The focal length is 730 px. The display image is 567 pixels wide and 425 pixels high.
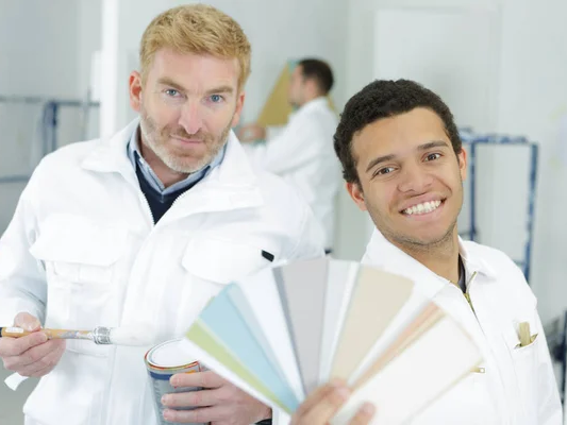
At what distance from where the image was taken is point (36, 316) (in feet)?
4.73

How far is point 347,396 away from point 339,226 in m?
4.42

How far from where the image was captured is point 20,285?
1.49 meters

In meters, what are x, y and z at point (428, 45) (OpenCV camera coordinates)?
(0.84, -0.98, 4.23)

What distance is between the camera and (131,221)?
54.9 inches

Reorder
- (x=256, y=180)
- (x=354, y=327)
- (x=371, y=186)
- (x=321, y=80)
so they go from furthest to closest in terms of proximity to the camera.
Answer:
1. (x=321, y=80)
2. (x=256, y=180)
3. (x=371, y=186)
4. (x=354, y=327)

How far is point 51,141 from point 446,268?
395 cm

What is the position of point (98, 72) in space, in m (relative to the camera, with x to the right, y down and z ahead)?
(-1.09, -0.83, 4.29)

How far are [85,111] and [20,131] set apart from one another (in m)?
0.43

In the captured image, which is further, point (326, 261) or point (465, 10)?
point (465, 10)

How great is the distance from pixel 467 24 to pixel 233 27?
3.24 meters

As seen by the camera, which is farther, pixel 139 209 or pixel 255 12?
pixel 255 12

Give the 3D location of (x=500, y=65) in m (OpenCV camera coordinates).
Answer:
(1.27, -0.86, 4.23)

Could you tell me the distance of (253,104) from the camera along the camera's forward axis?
4478 mm

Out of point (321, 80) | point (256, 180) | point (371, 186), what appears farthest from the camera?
point (321, 80)

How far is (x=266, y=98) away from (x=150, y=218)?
129 inches

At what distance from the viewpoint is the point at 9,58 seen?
4669 mm

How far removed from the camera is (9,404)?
336 centimetres

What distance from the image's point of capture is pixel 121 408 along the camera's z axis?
137 centimetres

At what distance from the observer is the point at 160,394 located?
3.51 ft

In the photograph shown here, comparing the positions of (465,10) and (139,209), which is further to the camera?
(465,10)

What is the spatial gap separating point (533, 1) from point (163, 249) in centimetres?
341

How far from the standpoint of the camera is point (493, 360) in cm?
119
